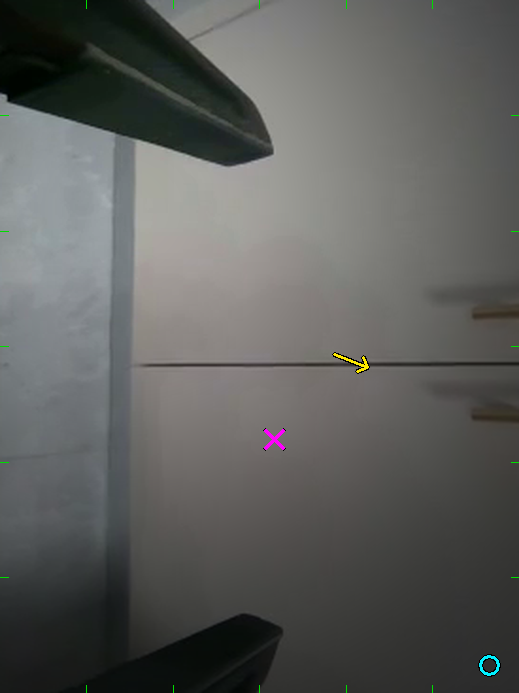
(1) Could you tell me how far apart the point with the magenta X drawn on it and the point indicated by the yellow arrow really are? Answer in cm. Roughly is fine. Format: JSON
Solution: {"answer_cm": 14}
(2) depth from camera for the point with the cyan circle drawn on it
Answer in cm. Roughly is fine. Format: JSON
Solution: {"answer_cm": 52}
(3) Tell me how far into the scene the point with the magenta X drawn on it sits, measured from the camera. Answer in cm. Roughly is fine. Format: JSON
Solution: {"answer_cm": 68}
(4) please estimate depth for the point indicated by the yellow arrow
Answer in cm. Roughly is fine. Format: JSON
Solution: {"answer_cm": 61}
